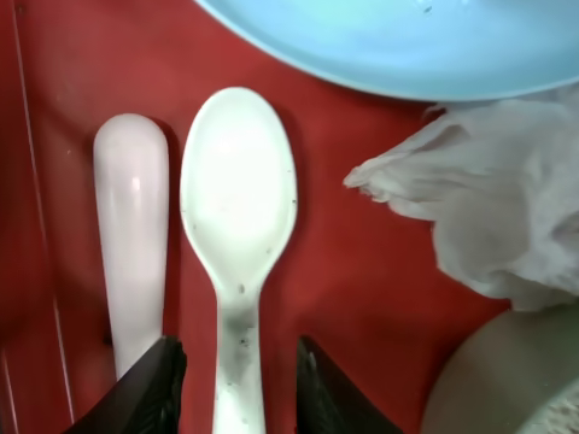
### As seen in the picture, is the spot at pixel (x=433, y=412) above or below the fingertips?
Below.

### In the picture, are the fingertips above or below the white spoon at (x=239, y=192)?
Below.

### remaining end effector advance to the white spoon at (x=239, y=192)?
3.3 centimetres.

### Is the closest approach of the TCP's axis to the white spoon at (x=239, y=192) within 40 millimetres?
Yes

